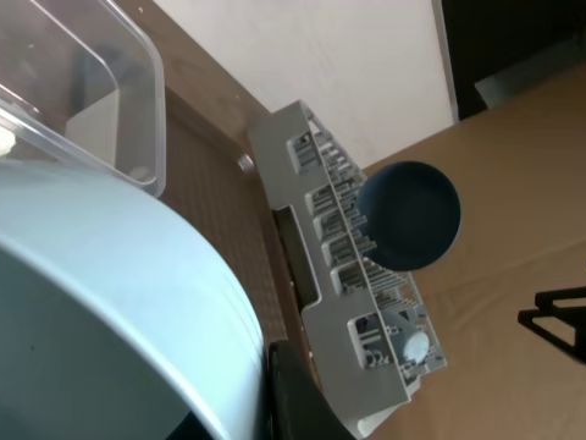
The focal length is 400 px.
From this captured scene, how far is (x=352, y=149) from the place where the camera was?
1.082m

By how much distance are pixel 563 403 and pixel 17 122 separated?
1.144 m

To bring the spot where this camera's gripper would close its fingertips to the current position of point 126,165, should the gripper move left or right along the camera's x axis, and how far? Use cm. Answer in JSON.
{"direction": "left", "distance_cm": 8.2}

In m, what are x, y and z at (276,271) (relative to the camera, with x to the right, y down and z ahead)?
(-0.023, 0.068, 0.524)

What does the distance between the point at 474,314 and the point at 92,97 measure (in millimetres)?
1023

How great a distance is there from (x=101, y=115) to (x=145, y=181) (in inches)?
3.45

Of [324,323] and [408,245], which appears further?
[408,245]

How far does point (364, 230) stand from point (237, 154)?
1.105ft

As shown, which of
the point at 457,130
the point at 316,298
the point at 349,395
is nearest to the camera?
the point at 349,395

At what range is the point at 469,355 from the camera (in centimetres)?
101.6

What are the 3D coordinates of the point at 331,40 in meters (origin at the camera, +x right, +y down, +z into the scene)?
(0.067, -0.316, 0.706)

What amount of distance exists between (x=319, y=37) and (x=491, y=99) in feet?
2.091

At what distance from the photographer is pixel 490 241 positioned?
1.046 m

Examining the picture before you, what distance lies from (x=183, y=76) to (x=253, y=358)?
19.99 inches

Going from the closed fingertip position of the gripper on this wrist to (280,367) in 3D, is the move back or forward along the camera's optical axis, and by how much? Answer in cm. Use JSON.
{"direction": "back", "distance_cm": 1.8}

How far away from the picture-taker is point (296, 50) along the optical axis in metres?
0.699

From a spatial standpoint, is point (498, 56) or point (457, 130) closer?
point (498, 56)

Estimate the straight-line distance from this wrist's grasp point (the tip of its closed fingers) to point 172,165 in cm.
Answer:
33.9

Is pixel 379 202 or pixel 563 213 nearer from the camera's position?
pixel 379 202

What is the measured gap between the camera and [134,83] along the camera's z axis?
0.798ft

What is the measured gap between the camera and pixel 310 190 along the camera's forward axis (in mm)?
586

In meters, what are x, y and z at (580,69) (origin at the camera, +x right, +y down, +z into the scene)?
(0.715, -0.377, 1.038)

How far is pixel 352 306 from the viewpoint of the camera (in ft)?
1.716

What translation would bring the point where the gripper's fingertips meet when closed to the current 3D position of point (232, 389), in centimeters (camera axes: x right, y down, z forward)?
(-0.2, -0.6, -3.0)

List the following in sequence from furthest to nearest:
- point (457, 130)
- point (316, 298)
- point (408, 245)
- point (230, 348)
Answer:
point (457, 130) → point (408, 245) → point (316, 298) → point (230, 348)

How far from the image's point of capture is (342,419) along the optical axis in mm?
491

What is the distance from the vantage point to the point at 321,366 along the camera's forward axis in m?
0.517
